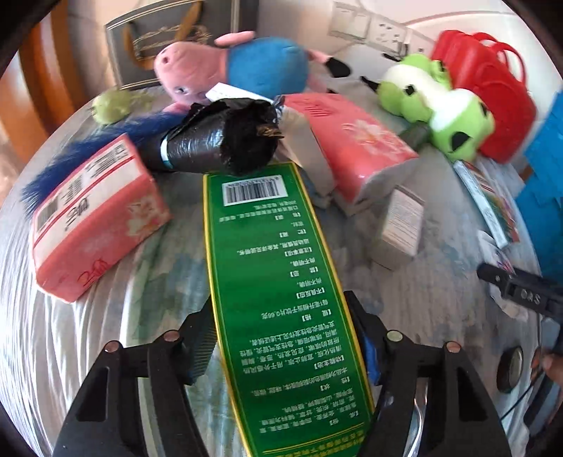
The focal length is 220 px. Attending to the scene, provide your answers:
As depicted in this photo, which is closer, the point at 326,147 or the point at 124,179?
the point at 124,179

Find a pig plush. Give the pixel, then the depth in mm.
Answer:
(232, 66), 174 mm

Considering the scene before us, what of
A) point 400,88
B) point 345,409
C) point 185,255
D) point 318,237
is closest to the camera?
point 345,409

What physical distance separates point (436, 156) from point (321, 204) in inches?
9.29

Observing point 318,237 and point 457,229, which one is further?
point 457,229

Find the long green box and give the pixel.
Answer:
[277,281]

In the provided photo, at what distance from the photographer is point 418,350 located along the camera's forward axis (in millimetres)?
63

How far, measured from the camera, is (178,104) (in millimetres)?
206

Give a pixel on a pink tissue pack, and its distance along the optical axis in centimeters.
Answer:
[94, 218], 9.2 centimeters

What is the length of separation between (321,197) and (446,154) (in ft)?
0.850

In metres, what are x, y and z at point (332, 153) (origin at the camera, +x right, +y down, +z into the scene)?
(0.036, -0.059, 0.140)

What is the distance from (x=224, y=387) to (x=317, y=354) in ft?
0.236

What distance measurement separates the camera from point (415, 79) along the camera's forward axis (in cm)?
22.0

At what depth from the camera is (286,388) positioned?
0.067 meters

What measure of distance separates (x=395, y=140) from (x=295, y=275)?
0.150 m

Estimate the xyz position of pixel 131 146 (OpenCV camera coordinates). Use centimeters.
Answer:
(-10.8, -6.6, 11.9)

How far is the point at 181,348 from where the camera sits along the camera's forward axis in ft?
0.226

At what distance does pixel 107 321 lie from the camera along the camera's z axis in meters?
0.105

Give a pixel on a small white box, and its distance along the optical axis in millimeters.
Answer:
(401, 225), 136 millimeters

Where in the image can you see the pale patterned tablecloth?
[88, 345]

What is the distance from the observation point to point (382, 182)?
0.458 ft

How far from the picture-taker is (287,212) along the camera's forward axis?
0.101 m
